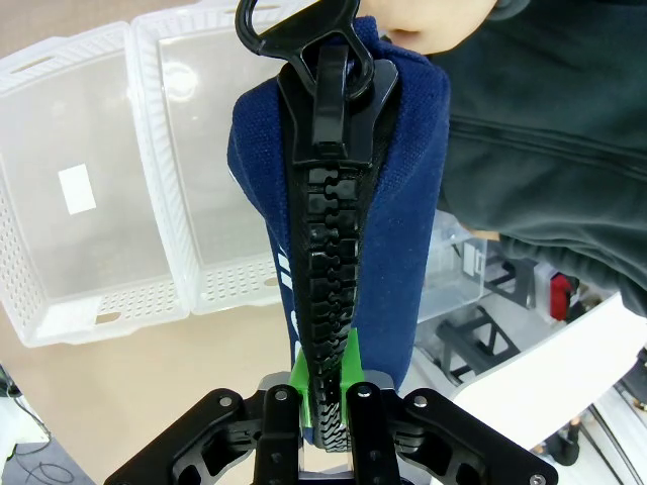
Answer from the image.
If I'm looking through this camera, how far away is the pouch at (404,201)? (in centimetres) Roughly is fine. 10
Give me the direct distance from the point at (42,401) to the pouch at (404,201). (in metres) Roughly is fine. 0.60
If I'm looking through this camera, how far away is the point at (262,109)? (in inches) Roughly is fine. 4
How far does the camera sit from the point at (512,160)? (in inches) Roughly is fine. 14
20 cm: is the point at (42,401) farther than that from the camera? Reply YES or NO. YES
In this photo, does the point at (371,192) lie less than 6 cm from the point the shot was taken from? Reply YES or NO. NO
